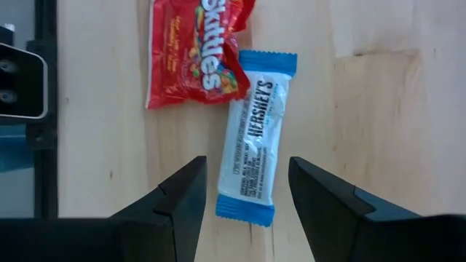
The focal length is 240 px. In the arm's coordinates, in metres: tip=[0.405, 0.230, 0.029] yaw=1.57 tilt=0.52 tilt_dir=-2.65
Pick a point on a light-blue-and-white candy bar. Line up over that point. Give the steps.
Light-blue-and-white candy bar: at (254, 142)
Going straight down, the gripper lands at: (260, 167)
Offset right in the picture ≈ -0.003 m
Offset up in the picture ≈ 0.013 m
Picture right, in the arm's axes = (cos(yaw), sin(yaw)) = (cos(1.57), sin(1.57)) = (0.001, 1.000)
Picture up, in the arm's axes = (-sin(yaw), cos(yaw)) = (-1.000, 0.001)
Move = offset right × picture right + offset up × picture up = -0.003 × (0.001, 1.000) + 0.013 × (-1.000, 0.001) = (-0.013, -0.003) m
Goal = tip + move = (0.405, 0.230) + (-0.013, -0.003) = (0.392, 0.227) m
Length of the move = √((-0.013)² + (-0.003)²) = 0.013 m
Lined up before moving (within 0.02 m)? 0.013 < 0.02, so yes
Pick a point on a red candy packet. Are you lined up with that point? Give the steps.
Red candy packet: at (194, 53)
Going straight down, the gripper lands at: (260, 167)
Offset right in the picture ≈ -0.036 m
Offset up in the picture ≈ 0.064 m
Picture right, in the arm's axes = (cos(yaw), sin(yaw)) = (cos(1.57), sin(1.57)) = (0.001, 1.000)
Picture up, in the arm's axes = (-sin(yaw), cos(yaw)) = (-1.000, 0.001)
Move = offset right × picture right + offset up × picture up = -0.036 × (0.001, 1.000) + 0.064 × (-1.000, 0.001) = (-0.064, -0.036) m
Goal = tip + move = (0.405, 0.230) + (-0.064, -0.036) = (0.341, 0.194) m
Length of the move = √((-0.064)² + (-0.036)²) = 0.073 m
Lined up (within 0.02 m)? 0.073 ≥ 0.02, so no
